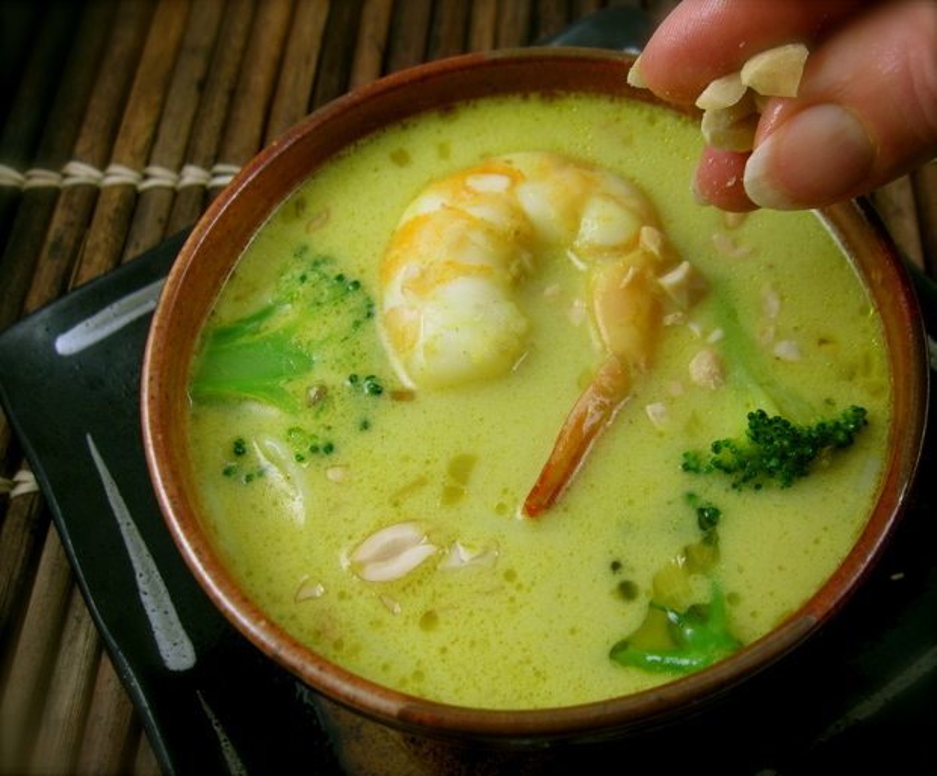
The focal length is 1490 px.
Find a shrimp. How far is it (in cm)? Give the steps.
Pixel: (487, 271)
Endpoints: (426, 189), (629, 389)
Apparent size = sqrt((629 - 426)**2 + (389 - 189)**2) = 285 px
Real size ~ 4.5 cm
Depth = focal length * real size / apparent size = 1490 * 4.5 / 285 = 23.5 cm
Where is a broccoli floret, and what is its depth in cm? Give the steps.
Pixel: (777, 448)
Endpoints: (685, 471), (866, 424)
Apparent size = sqrt((866 - 685)**2 + (471 - 424)**2) = 187 px
Real size ~ 2.8 cm
Depth = focal length * real size / apparent size = 1490 * 2.8 / 187 = 22.3 cm
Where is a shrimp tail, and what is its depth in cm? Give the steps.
Pixel: (581, 433)
Endpoints: (529, 516), (623, 363)
Apparent size = sqrt((623 - 529)**2 + (516 - 363)**2) = 180 px
Real size ~ 2.7 cm
Depth = focal length * real size / apparent size = 1490 * 2.7 / 180 = 22.4 cm
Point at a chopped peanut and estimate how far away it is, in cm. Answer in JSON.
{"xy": [776, 70], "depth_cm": 19.3}
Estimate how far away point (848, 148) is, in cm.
19.5
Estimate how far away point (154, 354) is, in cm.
23.2
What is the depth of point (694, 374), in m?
0.233
